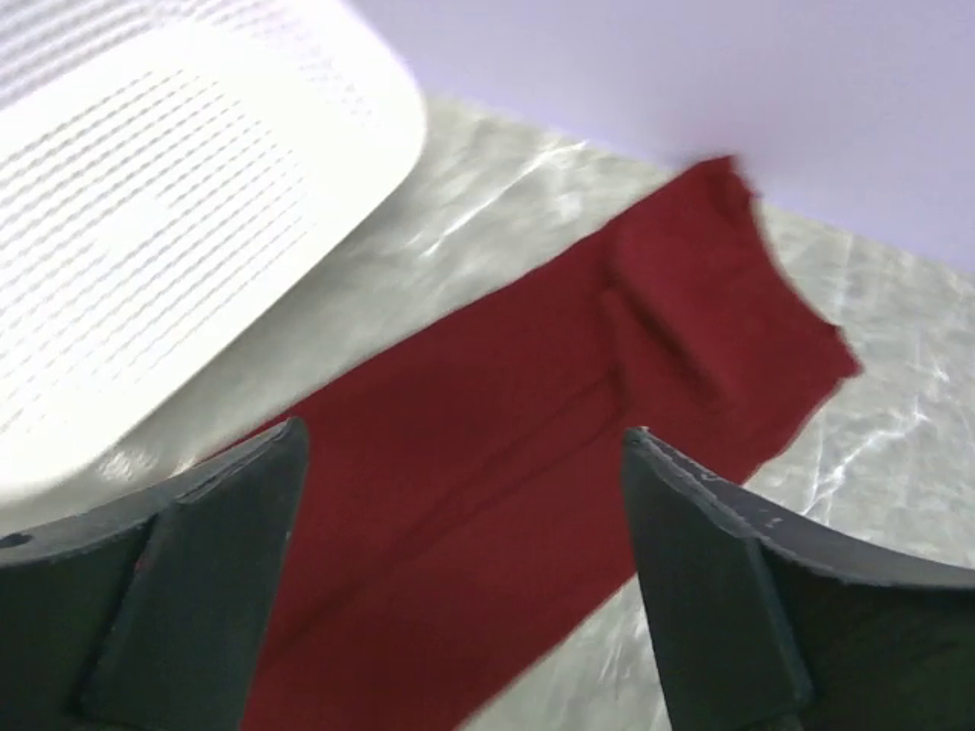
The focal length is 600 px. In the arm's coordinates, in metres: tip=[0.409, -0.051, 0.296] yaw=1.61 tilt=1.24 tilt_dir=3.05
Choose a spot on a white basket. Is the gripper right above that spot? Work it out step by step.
White basket: pixel (198, 145)
Going straight down, the gripper lands at: (334, 524)
Gap right in the picture ≈ -0.124 m
Gap up in the picture ≈ 0.261 m
Picture right, in the arm's axes = (cos(yaw), sin(yaw)) = (cos(1.61), sin(1.61)) = (-0.039, 0.999)
Picture up, in the arm's axes = (-sin(yaw), cos(yaw)) = (-0.999, -0.039)
Move = gap right · picture right + gap up · picture up = -0.124 · (-0.039, 0.999) + 0.261 · (-0.999, -0.039) = (-0.256, -0.134) m
New position = tip + move = (0.409, -0.051) + (-0.256, -0.134) = (0.153, -0.185) m
Distance to move = √((-0.256)² + (-0.134)²) = 0.289 m
Lined up (within 0.02 m)? 0.289 ≥ 0.02, so no
